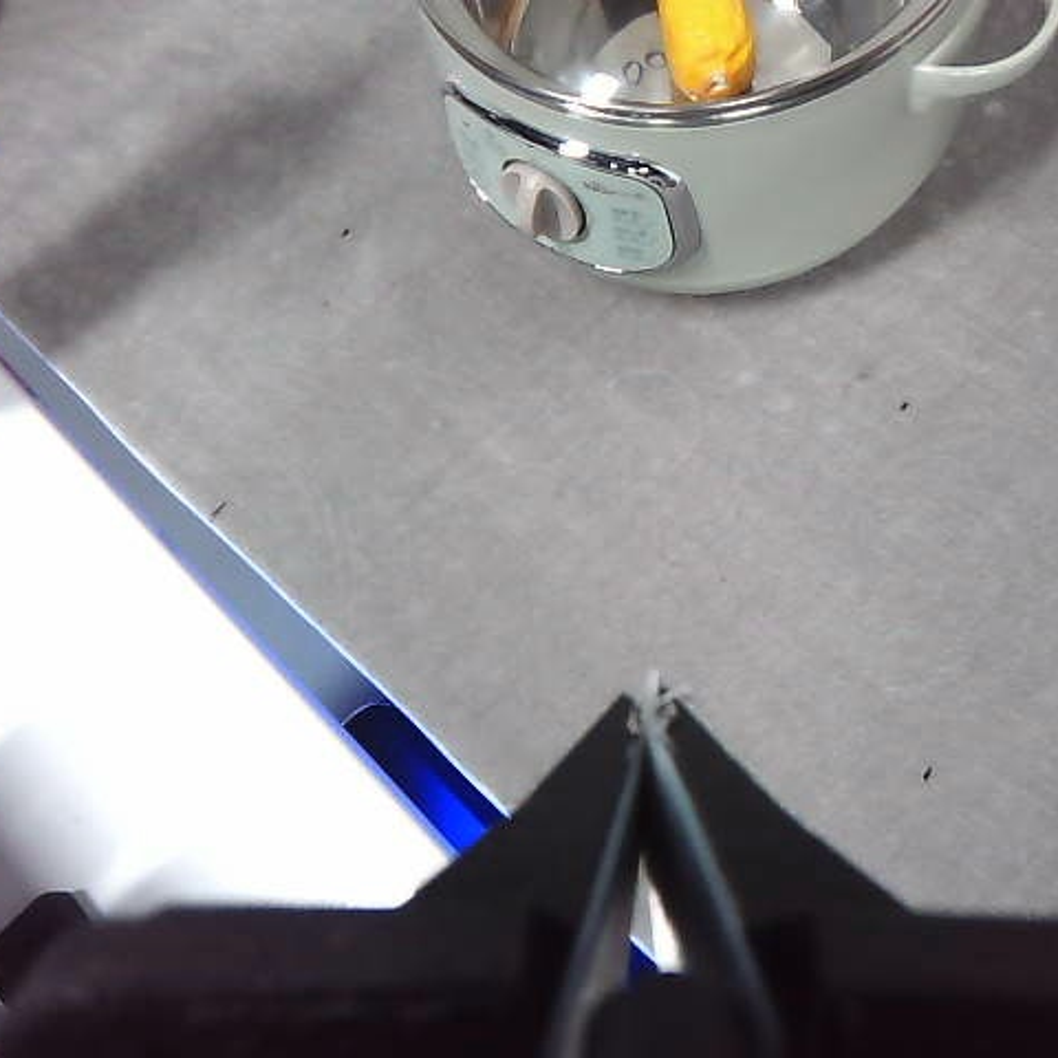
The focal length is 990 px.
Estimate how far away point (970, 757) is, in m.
0.409
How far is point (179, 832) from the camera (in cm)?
42.9
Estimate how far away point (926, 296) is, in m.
0.474
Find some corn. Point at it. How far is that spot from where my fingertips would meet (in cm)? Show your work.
Where the fingertips would meet: pixel (655, 717), depth ~ 13.4 cm
Corn: pixel (704, 40), depth ~ 42.7 cm
Forward = object depth - fingertip depth = 42.7 - 13.4 = 29.3 cm
Right of the fingertips ~ 2.0 cm
Down from the fingertips ~ -23.3 cm
Distance = sqrt(forward**2 + right**2 + down**2) = sqrt(29.3**2 + 2.0**2 + (-23.3)**2) = 37.5 cm
